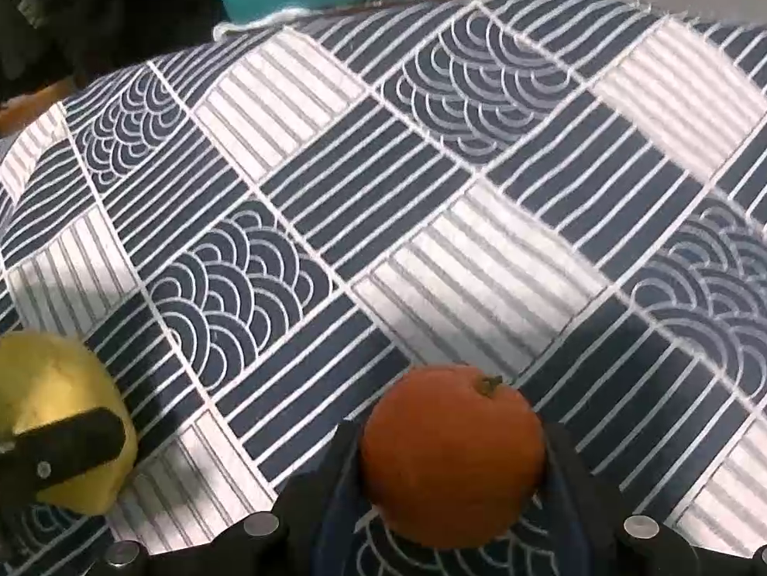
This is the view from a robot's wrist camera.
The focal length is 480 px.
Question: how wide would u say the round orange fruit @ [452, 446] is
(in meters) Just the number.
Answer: 0.041

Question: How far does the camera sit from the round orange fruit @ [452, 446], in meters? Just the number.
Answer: 0.098

